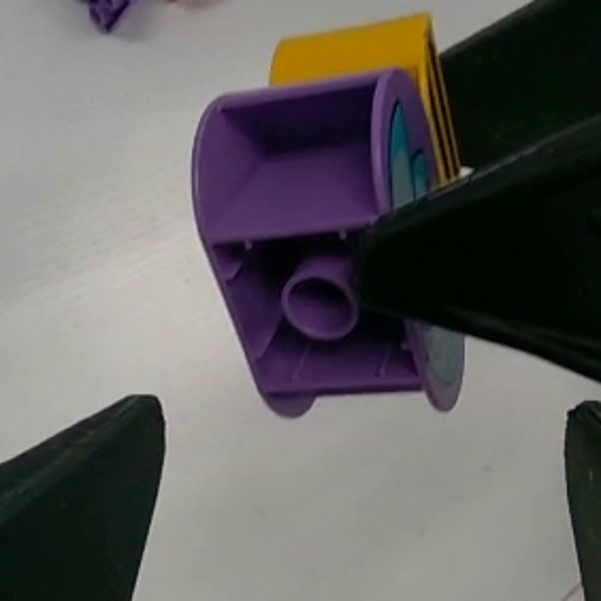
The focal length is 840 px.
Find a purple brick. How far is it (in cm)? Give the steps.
Position in the image: (299, 165)
Endpoints: (299, 85), (345, 393)
Apparent span = √((345 - 299)² + (393 - 85)²) = 311 px
Actual span ≈ 5.0 cm
Depth = focal length × actual span / apparent span = 840 × 5.0 / 311 = 13.5 cm
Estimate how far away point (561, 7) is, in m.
0.17
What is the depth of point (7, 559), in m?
0.09
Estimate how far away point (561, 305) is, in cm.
12.1
